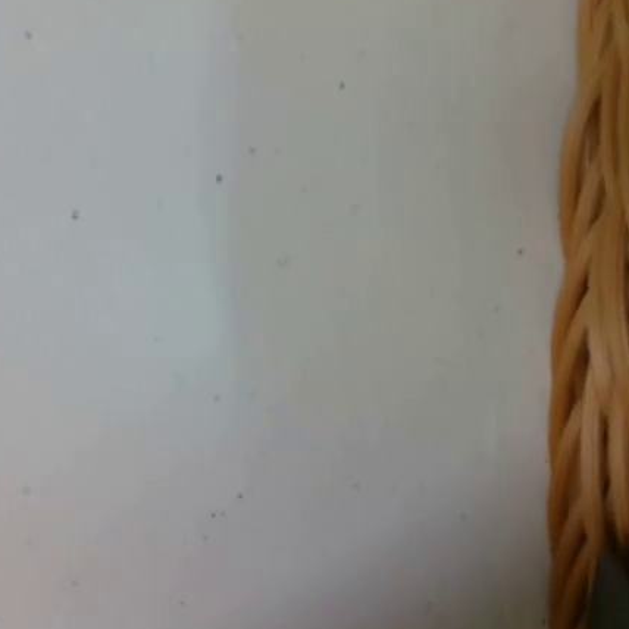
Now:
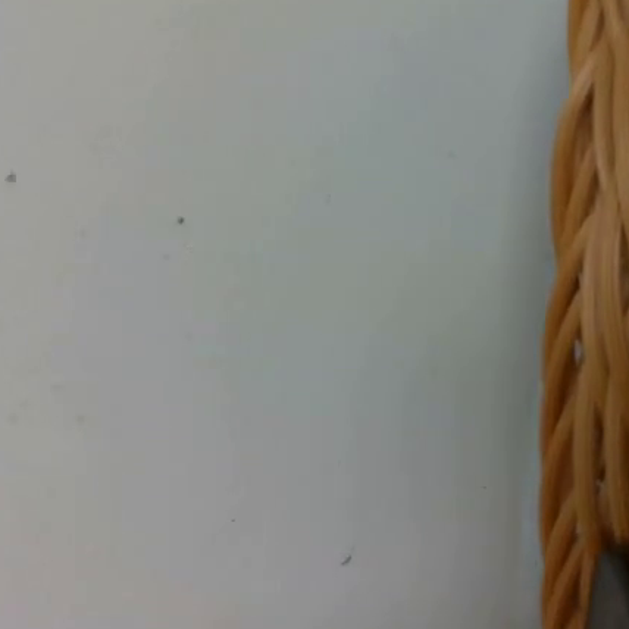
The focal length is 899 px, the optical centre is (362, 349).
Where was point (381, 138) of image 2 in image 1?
out of view
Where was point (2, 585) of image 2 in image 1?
out of view
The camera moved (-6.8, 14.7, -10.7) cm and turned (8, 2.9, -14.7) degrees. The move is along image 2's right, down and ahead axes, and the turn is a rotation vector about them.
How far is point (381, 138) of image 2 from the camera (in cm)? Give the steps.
In image 1: out of view, so can't triangulate
Depth: about 20.8 cm
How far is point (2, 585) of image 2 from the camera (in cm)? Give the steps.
In image 1: out of view, so can't triangulate
Depth: about 17.2 cm
